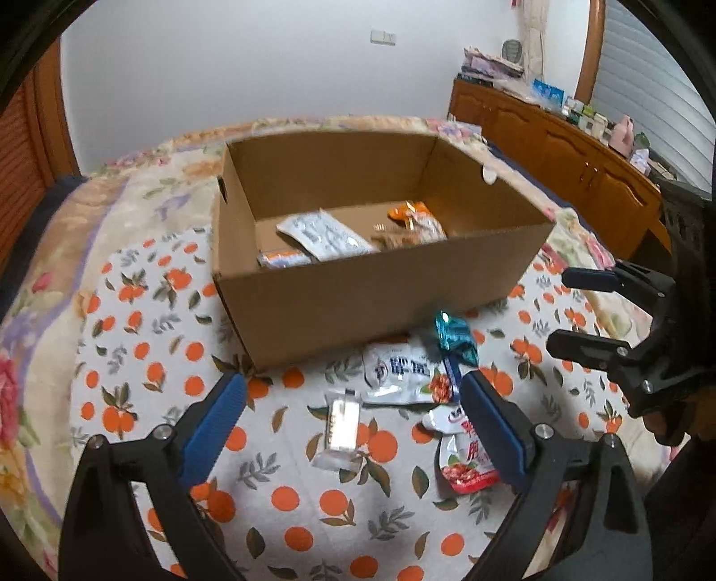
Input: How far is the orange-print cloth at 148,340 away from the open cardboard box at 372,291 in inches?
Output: 9.3
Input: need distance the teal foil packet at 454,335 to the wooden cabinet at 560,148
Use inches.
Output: 56.4
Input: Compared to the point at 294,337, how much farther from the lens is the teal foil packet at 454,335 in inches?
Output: 1.5
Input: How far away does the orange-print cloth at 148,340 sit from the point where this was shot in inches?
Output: 8.9
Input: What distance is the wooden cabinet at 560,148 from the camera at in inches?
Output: 37.6
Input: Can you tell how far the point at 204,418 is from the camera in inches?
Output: 2.9
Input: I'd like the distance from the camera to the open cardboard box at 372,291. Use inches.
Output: 7.3
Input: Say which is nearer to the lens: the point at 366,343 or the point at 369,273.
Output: point at 369,273
